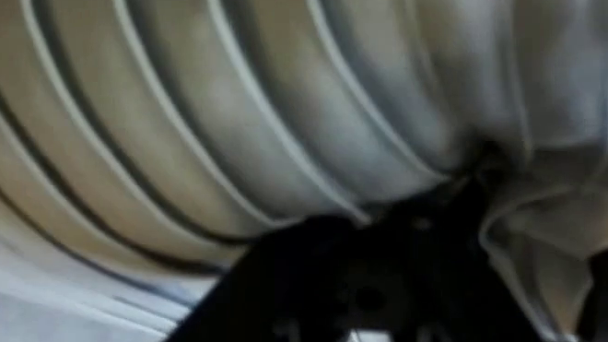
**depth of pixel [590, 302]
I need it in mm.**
~118mm

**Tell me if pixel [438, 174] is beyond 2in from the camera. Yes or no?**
Yes

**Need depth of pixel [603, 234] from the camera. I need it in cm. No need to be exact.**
~11cm

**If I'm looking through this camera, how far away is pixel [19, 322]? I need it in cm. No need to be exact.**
~32cm

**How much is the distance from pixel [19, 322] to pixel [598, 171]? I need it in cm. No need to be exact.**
~29cm

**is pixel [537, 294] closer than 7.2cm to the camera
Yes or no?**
No

